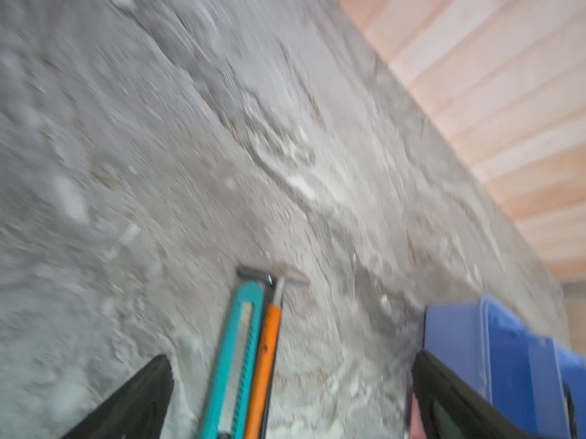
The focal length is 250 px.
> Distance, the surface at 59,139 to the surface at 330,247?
243 millimeters
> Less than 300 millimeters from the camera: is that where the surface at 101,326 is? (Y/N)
Y
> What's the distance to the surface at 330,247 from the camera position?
274 millimeters
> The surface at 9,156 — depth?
157 millimeters
